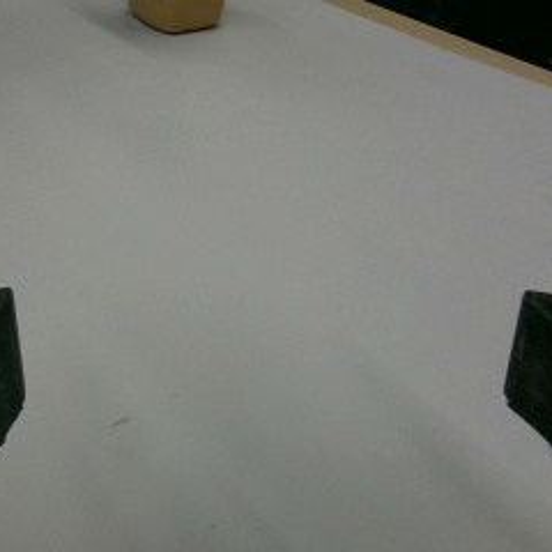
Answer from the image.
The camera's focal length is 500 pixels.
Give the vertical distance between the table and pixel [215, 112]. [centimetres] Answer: 0
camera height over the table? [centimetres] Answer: 14
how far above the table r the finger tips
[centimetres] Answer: 6
